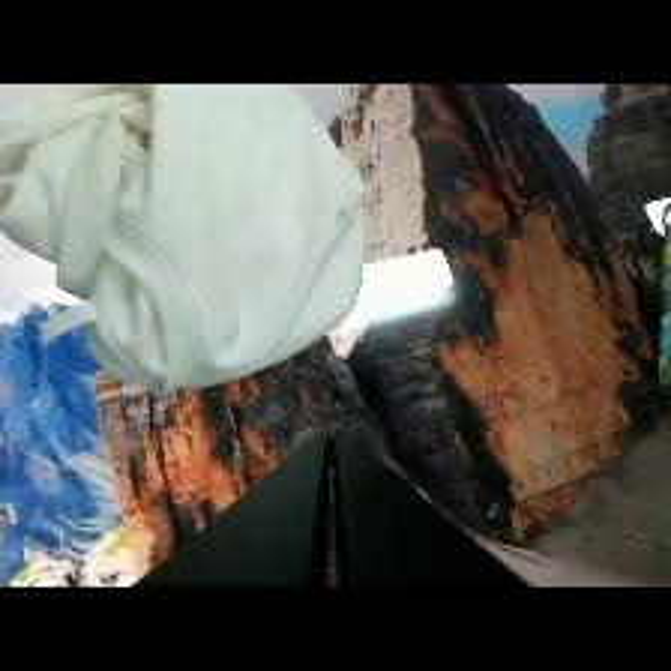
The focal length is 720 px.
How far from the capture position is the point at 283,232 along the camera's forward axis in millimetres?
527

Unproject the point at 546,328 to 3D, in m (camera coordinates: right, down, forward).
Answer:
(0.195, -0.016, 0.602)

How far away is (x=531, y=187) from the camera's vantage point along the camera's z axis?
64.6 cm

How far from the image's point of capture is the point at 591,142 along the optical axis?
674 millimetres

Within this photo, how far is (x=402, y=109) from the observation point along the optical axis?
651mm

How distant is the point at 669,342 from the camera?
61.2 centimetres

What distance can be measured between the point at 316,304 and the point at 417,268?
0.348 feet

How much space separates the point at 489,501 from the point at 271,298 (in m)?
0.226

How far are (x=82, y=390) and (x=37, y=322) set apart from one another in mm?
63

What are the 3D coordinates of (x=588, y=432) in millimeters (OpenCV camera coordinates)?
(221, 69, 577)

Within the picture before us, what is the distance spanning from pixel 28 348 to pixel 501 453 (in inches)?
14.36

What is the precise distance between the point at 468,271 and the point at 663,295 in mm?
177

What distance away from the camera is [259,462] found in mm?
527

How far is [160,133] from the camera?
49.3 cm

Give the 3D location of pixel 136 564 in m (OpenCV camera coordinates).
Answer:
(-0.120, 0.148, 0.489)

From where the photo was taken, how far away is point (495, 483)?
21.70 inches

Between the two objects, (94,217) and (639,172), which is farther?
(639,172)

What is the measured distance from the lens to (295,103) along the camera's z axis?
566 millimetres

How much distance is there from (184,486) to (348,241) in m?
0.228
